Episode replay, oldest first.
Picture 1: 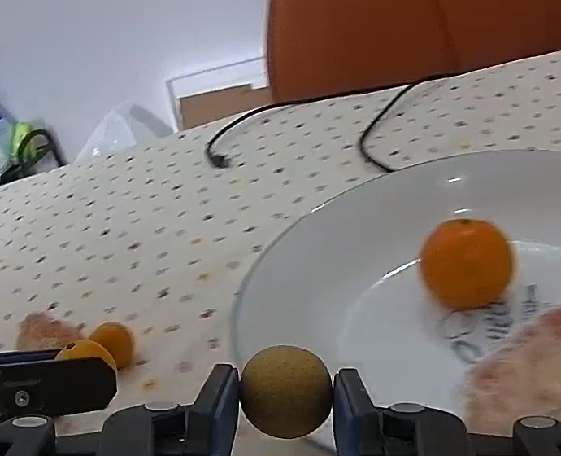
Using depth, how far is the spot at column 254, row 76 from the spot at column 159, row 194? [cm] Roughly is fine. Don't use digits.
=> One hundred thirty-five centimetres.
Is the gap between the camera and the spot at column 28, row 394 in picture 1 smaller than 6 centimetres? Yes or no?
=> No.
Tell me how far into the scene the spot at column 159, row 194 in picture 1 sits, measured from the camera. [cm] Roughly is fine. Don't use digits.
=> Fifty centimetres.
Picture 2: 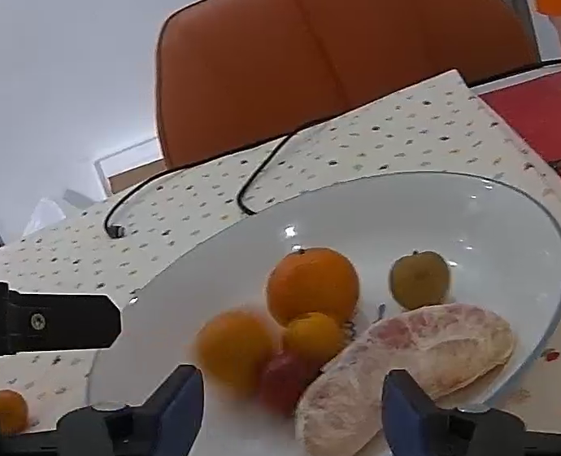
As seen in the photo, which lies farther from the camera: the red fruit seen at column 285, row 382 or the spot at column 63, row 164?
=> The spot at column 63, row 164.
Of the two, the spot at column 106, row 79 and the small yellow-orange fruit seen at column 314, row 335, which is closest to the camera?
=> The small yellow-orange fruit seen at column 314, row 335.
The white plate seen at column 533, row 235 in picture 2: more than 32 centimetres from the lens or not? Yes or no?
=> No.
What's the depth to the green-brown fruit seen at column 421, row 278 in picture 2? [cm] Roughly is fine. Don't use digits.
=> Twenty-five centimetres.
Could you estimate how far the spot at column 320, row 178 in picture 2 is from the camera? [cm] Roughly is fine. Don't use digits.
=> Forty-five centimetres.
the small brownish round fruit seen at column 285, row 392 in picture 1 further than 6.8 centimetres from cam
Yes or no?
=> Yes.
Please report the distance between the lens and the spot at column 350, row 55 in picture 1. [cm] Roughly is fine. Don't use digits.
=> Sixty-four centimetres.
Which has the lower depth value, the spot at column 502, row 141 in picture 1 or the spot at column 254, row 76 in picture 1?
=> The spot at column 502, row 141 in picture 1.
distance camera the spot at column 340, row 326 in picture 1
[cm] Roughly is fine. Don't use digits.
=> Twenty-seven centimetres.
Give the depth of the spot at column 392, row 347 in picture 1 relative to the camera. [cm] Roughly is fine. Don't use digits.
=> Twenty-six centimetres.
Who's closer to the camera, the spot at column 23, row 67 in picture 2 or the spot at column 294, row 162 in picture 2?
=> The spot at column 294, row 162 in picture 2.
